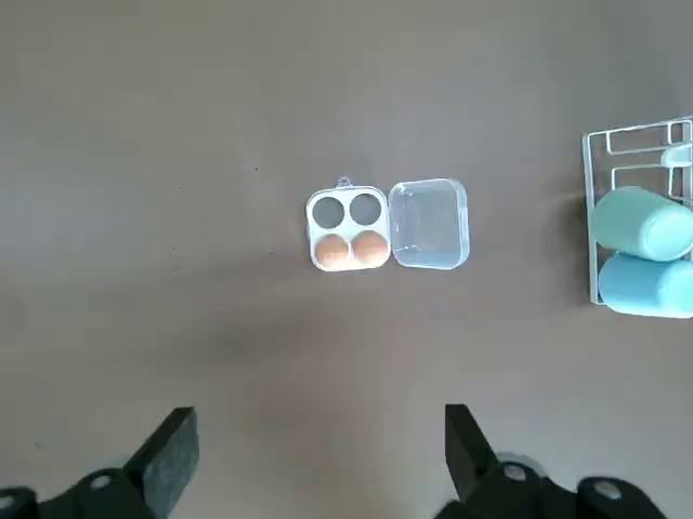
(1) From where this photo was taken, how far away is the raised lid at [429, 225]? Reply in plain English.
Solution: The camera sees the raised lid at [429, 225] at a depth of 0.513 m.
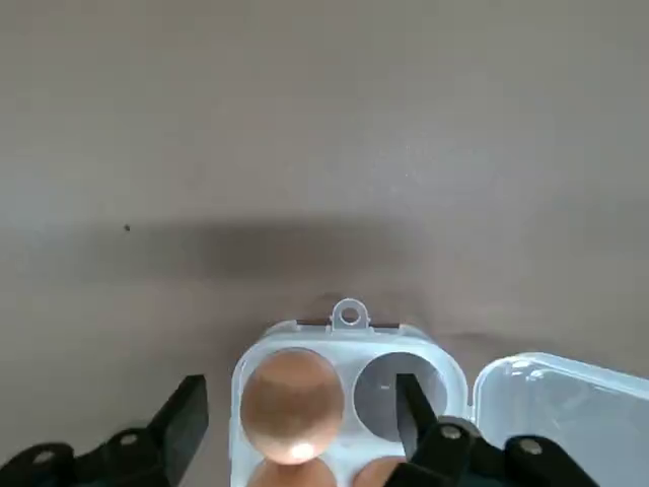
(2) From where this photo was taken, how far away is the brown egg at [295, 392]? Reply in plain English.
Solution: The camera sees the brown egg at [295, 392] at a depth of 0.156 m.
